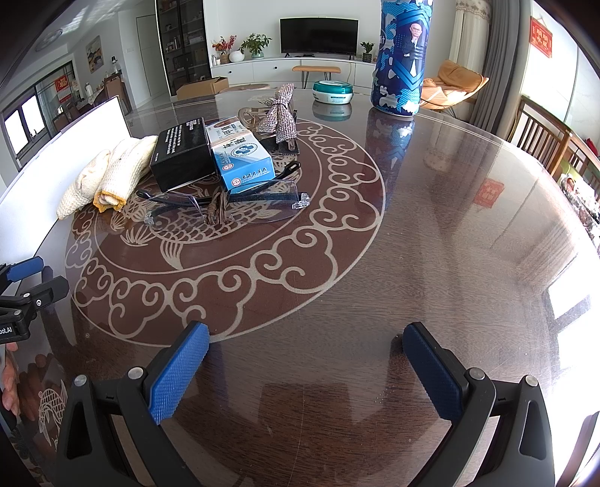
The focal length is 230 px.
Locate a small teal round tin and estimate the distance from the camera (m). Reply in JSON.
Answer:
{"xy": [333, 91], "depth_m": 0.312}

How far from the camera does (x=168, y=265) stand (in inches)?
5.55

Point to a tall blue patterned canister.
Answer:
[403,56]

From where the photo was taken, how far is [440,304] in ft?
0.403

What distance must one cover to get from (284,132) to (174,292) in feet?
0.547

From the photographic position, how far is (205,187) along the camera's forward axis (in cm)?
19.0

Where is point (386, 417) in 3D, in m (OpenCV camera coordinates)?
(0.041, 0.079, 0.088)

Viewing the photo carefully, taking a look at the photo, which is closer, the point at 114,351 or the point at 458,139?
the point at 114,351

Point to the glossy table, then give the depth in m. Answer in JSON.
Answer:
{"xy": [431, 244], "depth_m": 0.151}

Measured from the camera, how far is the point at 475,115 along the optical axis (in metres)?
1.565

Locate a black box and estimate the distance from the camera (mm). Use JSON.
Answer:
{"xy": [182, 156], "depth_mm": 169}

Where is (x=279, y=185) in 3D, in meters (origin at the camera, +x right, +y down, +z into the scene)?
(-0.020, -0.061, 0.189)

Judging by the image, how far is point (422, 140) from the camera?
261 millimetres

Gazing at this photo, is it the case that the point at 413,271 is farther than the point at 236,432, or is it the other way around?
the point at 413,271

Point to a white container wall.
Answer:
(75,139)

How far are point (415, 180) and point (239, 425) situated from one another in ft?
0.778

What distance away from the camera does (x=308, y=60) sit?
1.875 metres

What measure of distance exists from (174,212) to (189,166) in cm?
4.5

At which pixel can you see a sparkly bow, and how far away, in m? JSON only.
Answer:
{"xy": [279, 112], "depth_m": 0.193}

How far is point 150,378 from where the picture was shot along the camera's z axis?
59 mm

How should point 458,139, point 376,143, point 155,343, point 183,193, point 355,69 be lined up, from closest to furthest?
point 155,343
point 183,193
point 376,143
point 458,139
point 355,69

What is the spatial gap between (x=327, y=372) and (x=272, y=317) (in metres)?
0.041

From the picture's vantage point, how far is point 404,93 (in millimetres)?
271
